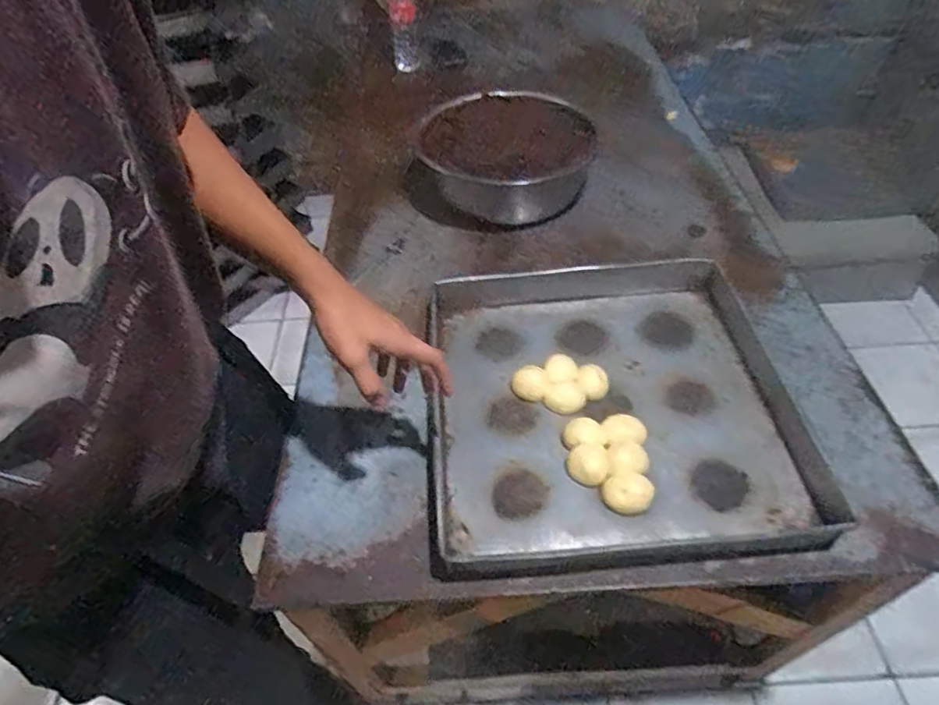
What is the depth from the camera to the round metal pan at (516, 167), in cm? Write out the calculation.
Edges: (414, 153), (596, 153)
True size across the view ≈ 35.9 cm
Size in pixels = 596 − 414 = 182 px
Focal length ≈ 570 px
Depth = focal length × true size ÷ size in pixels = 570 × 35.9 ÷ 182 = 112.4 cm
